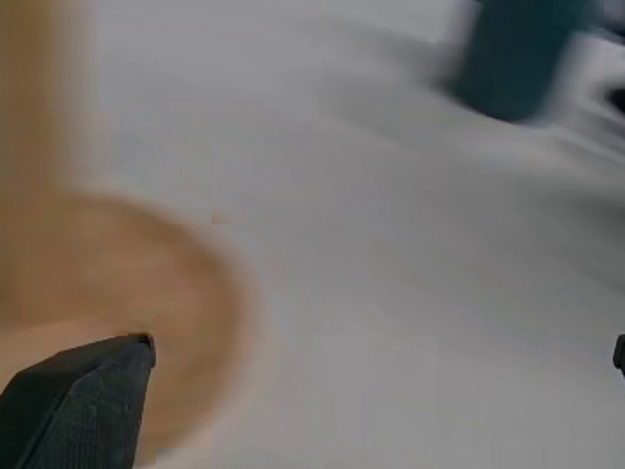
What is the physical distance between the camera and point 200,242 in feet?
0.793

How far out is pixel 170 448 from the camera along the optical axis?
7.20 inches

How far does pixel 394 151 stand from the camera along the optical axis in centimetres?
37.3

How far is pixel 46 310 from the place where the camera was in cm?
20.0

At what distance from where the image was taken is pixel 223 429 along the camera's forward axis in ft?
0.630

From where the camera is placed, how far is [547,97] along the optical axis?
44.3 centimetres

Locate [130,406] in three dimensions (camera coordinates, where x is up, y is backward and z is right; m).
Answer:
(-0.023, -0.091, -0.024)

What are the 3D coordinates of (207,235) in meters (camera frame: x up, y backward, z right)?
(-0.001, -0.269, -0.040)

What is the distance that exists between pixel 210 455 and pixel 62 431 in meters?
0.121

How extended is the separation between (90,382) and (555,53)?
402mm

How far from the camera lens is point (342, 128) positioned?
383 millimetres

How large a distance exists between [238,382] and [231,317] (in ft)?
0.065

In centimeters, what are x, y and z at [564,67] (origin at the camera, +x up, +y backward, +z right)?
(10.2, -43.2, 15.4)

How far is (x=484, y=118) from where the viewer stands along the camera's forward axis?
1.464 ft

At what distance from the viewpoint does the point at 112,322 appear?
0.680 feet
